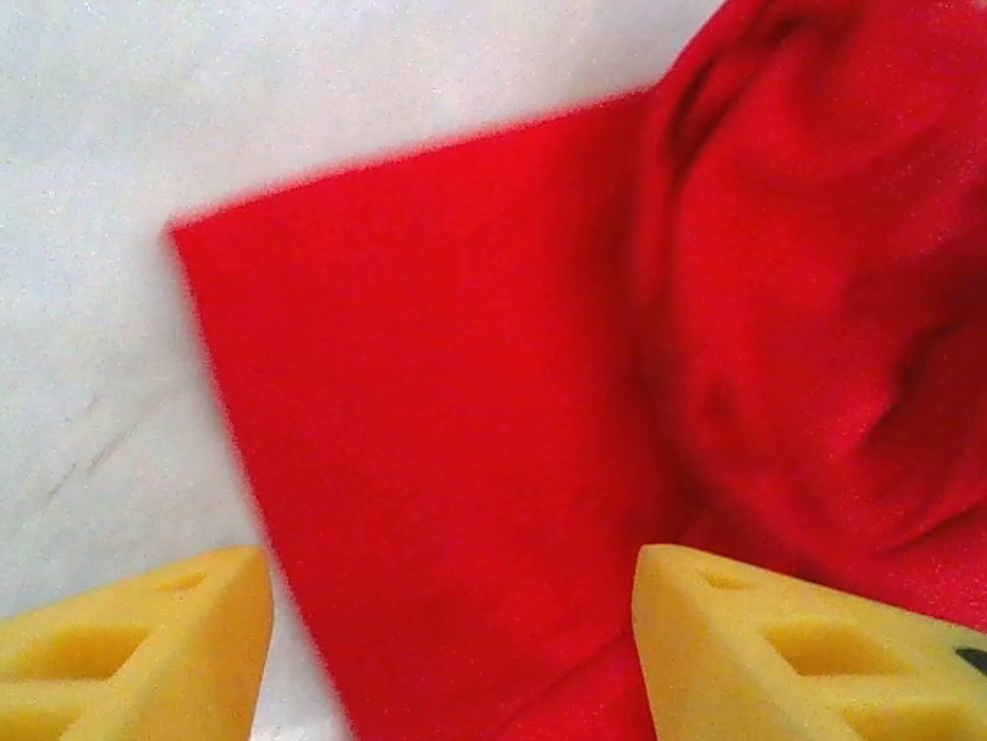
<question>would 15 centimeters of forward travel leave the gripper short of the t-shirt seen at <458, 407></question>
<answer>No.</answer>
